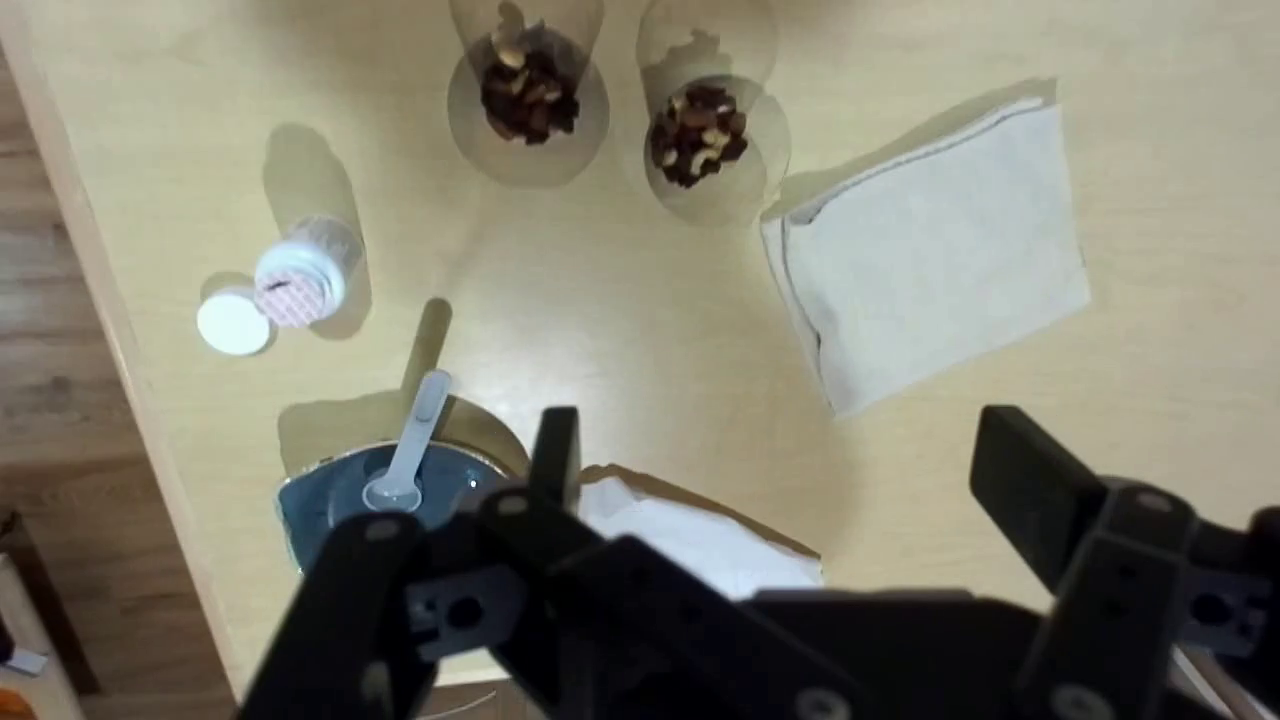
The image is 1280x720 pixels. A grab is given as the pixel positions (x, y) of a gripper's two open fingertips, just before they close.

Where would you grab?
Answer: [[254, 234], [360, 306]]

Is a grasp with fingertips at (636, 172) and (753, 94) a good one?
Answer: Yes

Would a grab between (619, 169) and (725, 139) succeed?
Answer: No

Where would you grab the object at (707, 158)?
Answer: [[652, 184], [737, 78]]

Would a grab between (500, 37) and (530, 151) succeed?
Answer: Yes

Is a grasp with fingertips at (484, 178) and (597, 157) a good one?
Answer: No

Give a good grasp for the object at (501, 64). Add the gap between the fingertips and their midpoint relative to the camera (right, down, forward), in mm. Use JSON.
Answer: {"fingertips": [[466, 88], [597, 96]], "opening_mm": 80, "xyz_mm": [-70, -168, 456]}

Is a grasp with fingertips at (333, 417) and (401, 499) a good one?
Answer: Yes

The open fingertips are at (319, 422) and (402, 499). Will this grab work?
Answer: Yes

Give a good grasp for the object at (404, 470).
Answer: [[384, 410], [385, 499]]

